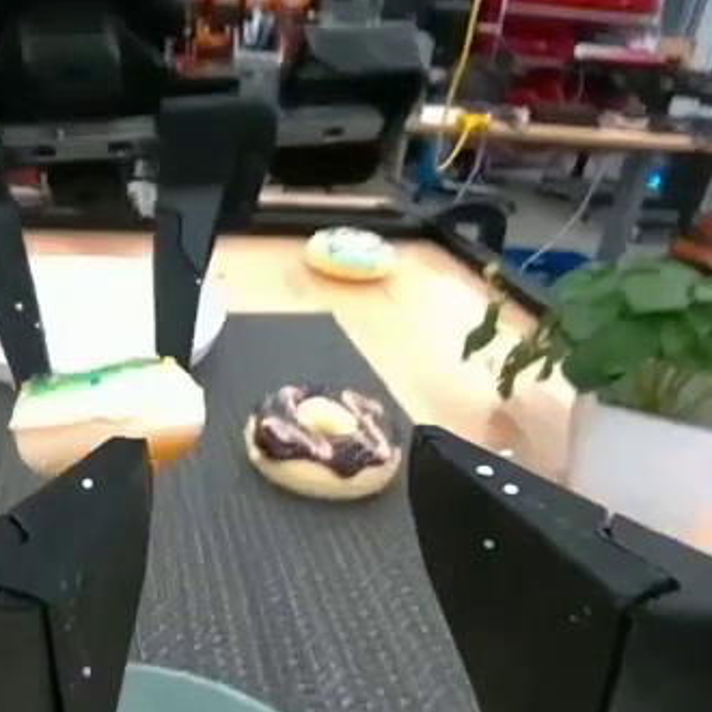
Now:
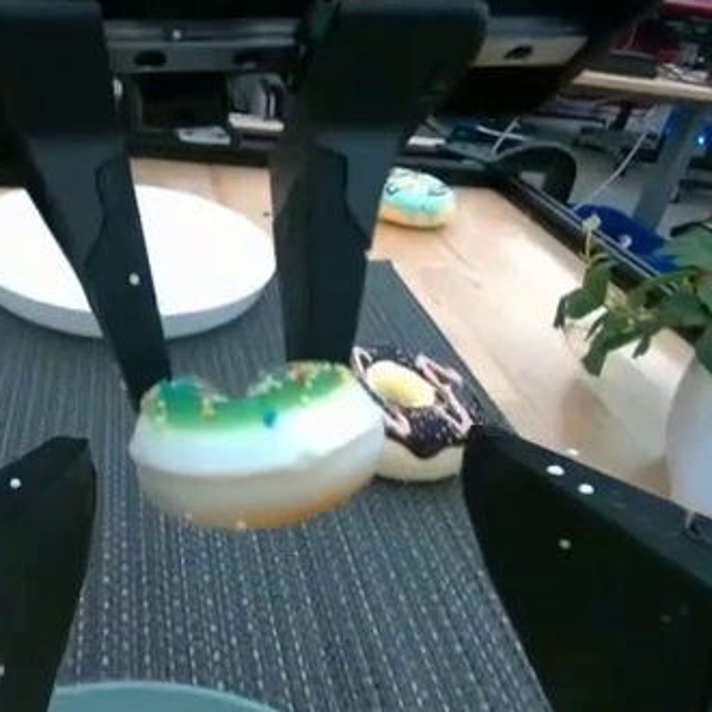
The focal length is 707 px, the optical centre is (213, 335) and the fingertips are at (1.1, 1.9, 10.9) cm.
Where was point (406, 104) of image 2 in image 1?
[222, 176]
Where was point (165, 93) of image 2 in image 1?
[68, 178]
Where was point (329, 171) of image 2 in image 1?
[168, 226]
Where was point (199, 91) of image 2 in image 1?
[96, 175]
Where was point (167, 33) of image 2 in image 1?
[54, 132]
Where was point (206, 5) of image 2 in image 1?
[81, 110]
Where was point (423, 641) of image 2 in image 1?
[342, 629]
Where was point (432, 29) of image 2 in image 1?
[232, 120]
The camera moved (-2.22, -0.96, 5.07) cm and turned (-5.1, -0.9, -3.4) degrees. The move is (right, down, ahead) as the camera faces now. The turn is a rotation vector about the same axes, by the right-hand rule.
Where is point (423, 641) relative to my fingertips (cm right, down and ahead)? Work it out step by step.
In image 1: (342, 629)
Lens distortion: small
Without the rotation = (342, 629) rotated by (5.1, 0.9, 3.4) degrees = (334, 565)
Disparity in x = 334 - 423 = -89 px
Pixels from centre = 334 - 213 = 121 px
Depth = (focal length · move right - pixels from centre · move ahead) / disparity = (707 · (-2.22) - 121 · 5.07) / (-89) = (-1569.54 - 613.47) / (-89) = -2183.01 / (-89) = 24.5 cm
Right of the camera = (x - centre x) · depth / focal length = (423 - 213) · 24.5 / 707 = 7.3 cm
Down from the camera = (y - centre y) · depth / focal length = (641 - 335) · 24.5 / 707 = 10.6 cm
From the fingertips = (right, down, depth) - fingertips = (7.3, 10.6, 24.5) - (1.1, 1.9, 10.9) = (6.2, 8.7, 13.6) cm
Between the fingers? no
